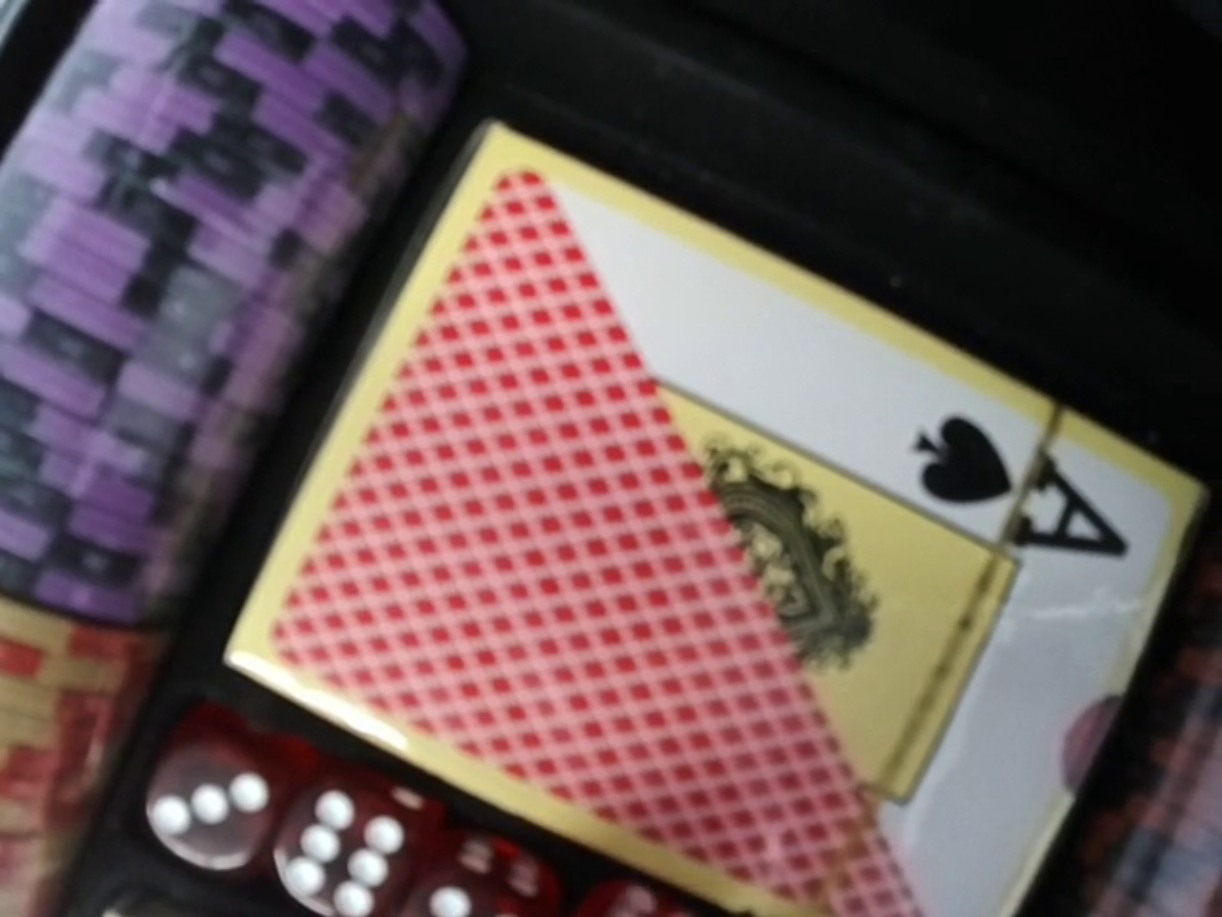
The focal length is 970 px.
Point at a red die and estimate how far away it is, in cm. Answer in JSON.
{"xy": [478, 877], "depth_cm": 10.0}
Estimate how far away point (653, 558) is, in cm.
9.8
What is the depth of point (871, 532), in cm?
9.9
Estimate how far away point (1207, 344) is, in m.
0.093
